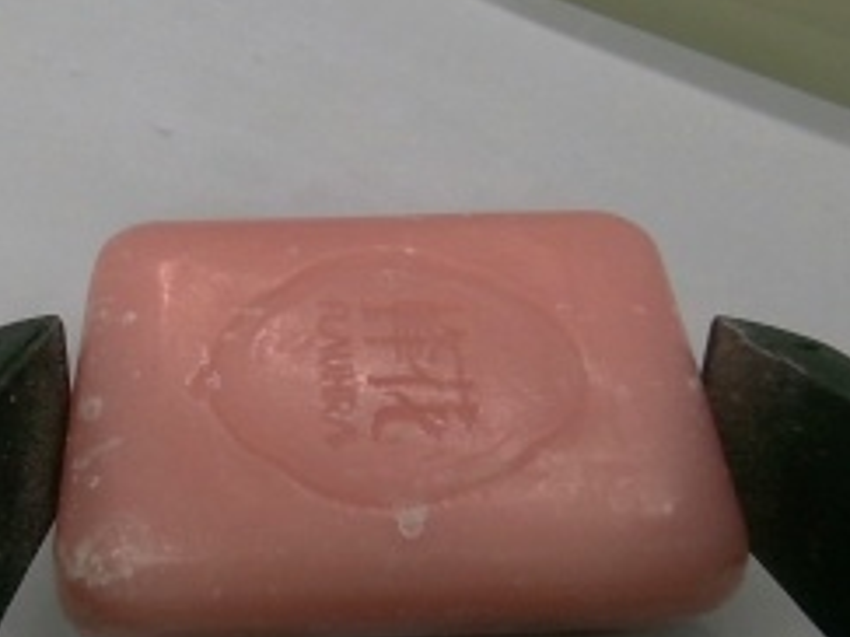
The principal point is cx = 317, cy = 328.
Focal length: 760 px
Assuming the axes x right, y down, z forward, what is the location of the pink soap bar in millimetres relative to the camera? -> (8, 12, 77)
